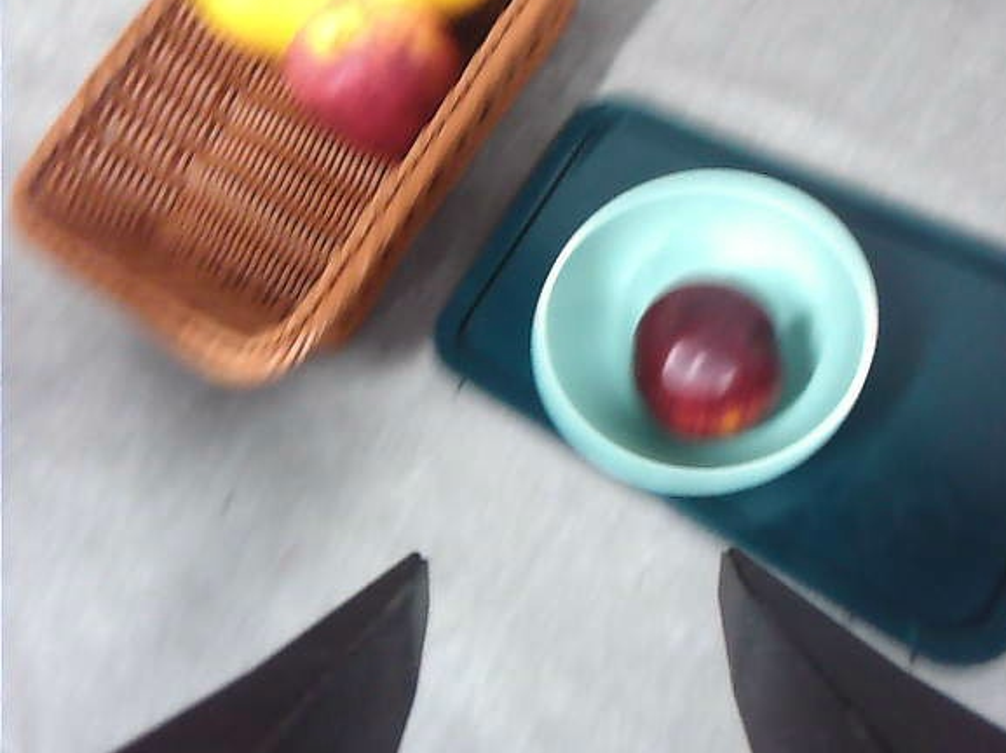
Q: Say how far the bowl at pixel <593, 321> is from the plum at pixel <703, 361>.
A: approx 58 millimetres
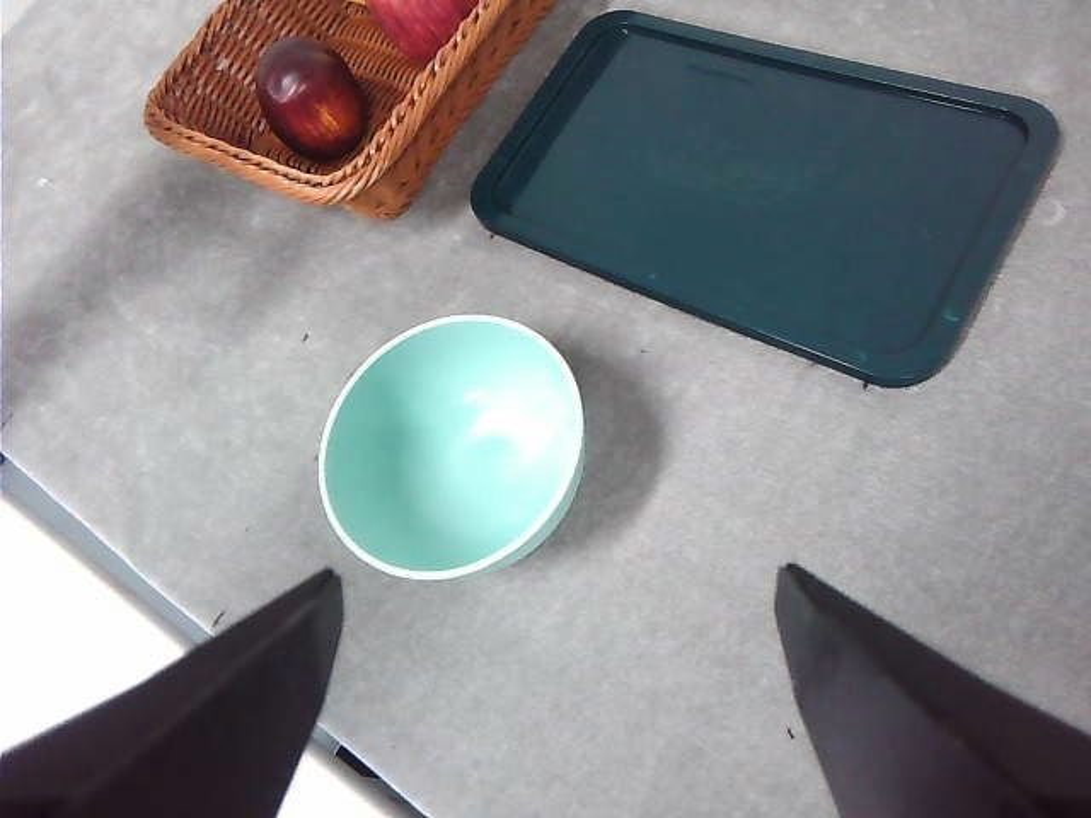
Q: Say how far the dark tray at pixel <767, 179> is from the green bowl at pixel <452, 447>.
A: approx 211 millimetres
